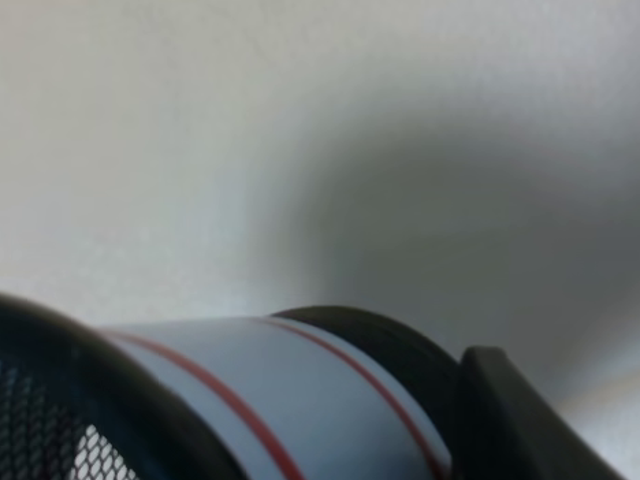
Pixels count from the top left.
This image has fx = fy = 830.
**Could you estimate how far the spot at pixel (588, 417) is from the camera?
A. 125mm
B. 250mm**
B

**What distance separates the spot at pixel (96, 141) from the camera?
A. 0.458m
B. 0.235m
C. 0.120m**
B

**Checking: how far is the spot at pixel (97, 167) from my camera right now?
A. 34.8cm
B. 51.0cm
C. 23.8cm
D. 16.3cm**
C

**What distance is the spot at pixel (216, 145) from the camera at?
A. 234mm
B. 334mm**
A

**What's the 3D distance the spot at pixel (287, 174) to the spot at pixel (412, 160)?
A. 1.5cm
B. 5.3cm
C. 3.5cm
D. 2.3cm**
C

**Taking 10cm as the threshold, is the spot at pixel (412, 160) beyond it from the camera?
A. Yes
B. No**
A

